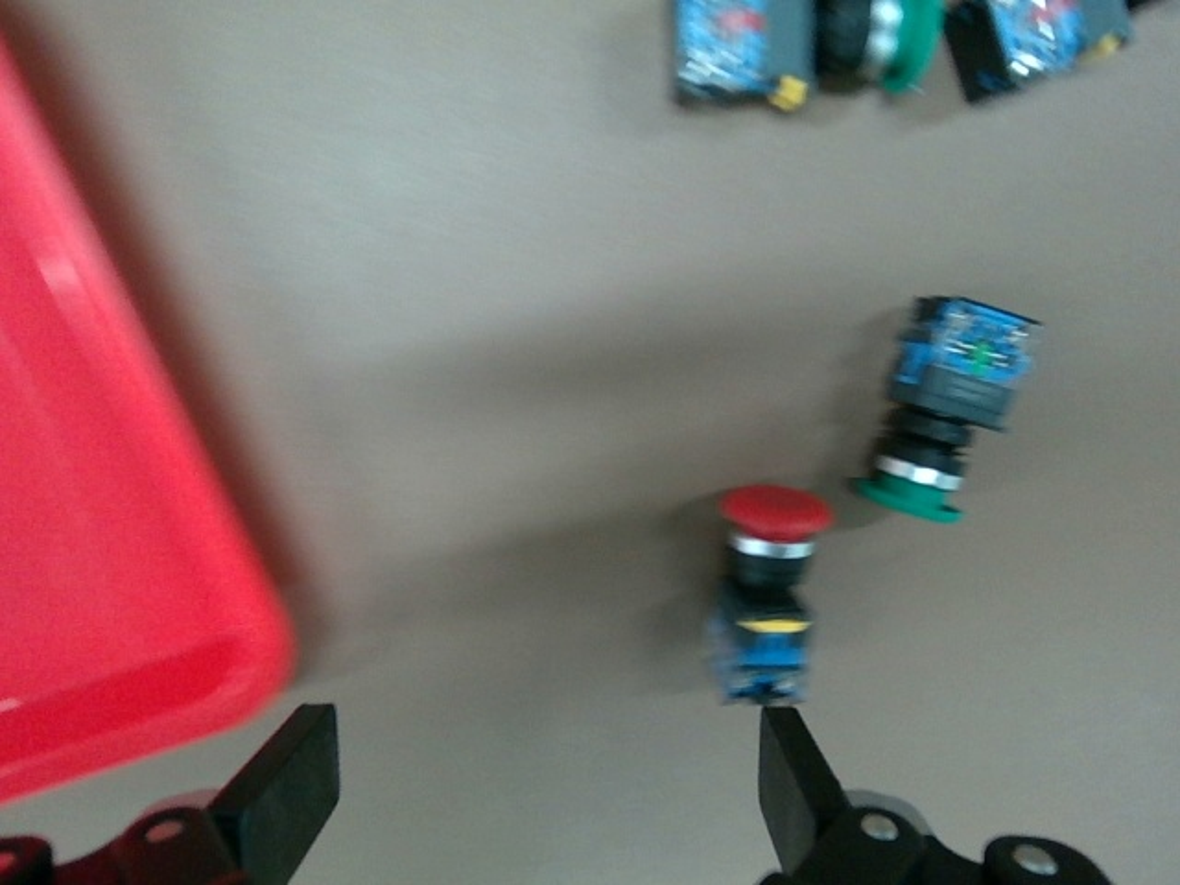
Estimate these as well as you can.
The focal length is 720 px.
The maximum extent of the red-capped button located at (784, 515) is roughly 3.9 centimetres.
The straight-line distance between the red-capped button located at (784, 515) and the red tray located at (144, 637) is 24.4 centimetres.
